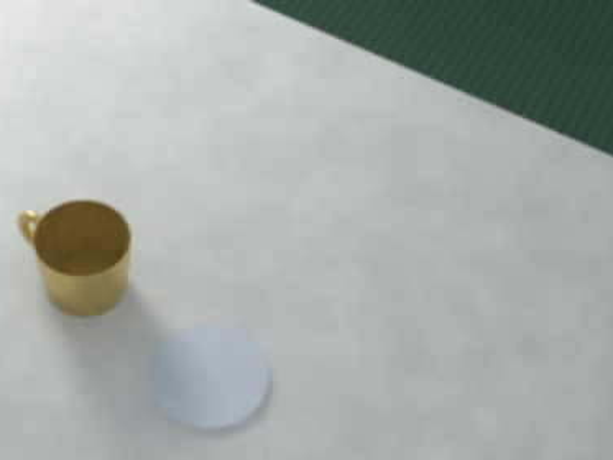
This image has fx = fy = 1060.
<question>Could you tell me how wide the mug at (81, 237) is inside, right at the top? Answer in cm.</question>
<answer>8.0</answer>
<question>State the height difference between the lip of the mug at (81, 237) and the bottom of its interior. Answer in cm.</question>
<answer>6.3</answer>
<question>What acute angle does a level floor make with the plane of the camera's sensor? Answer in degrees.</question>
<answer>39</answer>
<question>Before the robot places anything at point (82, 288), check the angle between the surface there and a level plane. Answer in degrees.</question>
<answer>85</answer>
